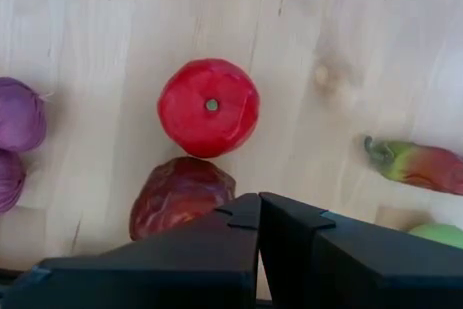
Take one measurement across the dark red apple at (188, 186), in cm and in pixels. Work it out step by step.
True span: about 6.3 cm
Edge pixels: (131, 211), (223, 172)
Span in pixels = sqrt((223 - 131)^2 + (211 - 172)^2) = 100 px
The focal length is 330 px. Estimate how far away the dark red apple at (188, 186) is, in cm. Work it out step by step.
Depth = focal length * true span / span in pixels = 330 * 6.3 / 100 = 20.8 cm
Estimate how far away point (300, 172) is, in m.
0.283
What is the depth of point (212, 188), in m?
0.198
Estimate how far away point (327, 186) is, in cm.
28.8
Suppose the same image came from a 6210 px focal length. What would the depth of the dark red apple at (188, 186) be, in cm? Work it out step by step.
Depth = focal length * true span / span in pixels = 6210 * 6.3 / 100 = 391.2 cm
